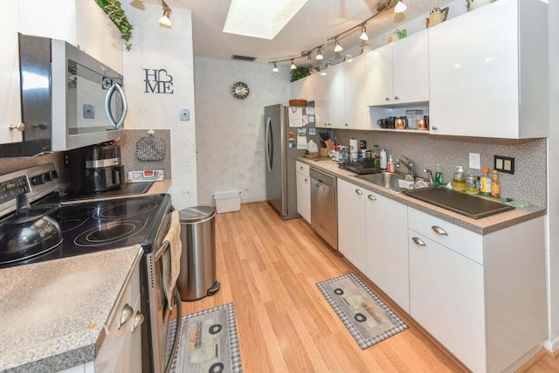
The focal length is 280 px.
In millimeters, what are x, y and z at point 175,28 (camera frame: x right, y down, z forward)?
(-892, -1362, 2375)

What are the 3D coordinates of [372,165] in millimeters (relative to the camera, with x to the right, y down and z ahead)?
(992, -224, 2941)

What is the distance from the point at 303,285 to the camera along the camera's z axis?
2.44 metres

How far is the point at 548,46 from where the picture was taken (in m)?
1.53

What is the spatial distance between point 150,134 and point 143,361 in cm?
178

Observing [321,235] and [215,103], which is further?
[215,103]

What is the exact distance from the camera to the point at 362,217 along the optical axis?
2.37 m

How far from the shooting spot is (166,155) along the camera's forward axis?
2406mm

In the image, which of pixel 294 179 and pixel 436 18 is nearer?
pixel 436 18

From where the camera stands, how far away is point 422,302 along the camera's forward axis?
5.75 feet

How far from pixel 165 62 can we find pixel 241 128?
7.65ft

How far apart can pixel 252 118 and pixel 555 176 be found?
3.89m

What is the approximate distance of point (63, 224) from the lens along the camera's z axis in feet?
4.33

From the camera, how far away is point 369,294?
2270 millimetres

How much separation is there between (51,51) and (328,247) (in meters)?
2.83

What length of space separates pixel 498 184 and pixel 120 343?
2.19 m

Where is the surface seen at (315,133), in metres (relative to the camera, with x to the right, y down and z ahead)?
(0.54, -0.79, 4.09)

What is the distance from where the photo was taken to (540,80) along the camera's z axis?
1509 mm

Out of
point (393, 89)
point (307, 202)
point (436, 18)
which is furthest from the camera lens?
point (307, 202)

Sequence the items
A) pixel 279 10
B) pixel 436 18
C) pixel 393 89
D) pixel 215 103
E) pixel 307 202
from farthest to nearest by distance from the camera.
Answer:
pixel 215 103 → pixel 307 202 → pixel 279 10 → pixel 393 89 → pixel 436 18

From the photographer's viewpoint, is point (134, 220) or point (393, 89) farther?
point (393, 89)

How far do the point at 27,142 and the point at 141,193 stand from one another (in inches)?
34.9

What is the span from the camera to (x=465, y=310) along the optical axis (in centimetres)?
146
